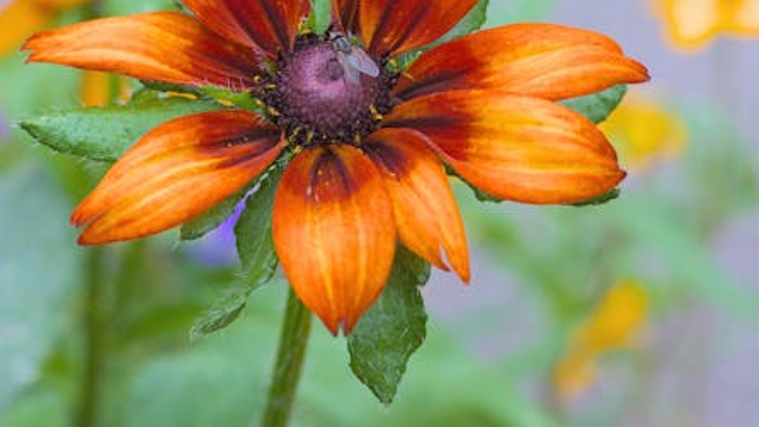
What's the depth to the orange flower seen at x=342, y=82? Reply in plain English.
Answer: 0.274 metres, roughly.
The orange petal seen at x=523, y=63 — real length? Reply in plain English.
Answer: Around 0.030 metres, longest side.
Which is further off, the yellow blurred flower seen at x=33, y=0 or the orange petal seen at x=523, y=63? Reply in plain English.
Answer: Probably the yellow blurred flower.
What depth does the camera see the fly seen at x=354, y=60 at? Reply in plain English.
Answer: Its depth is about 0.273 metres.
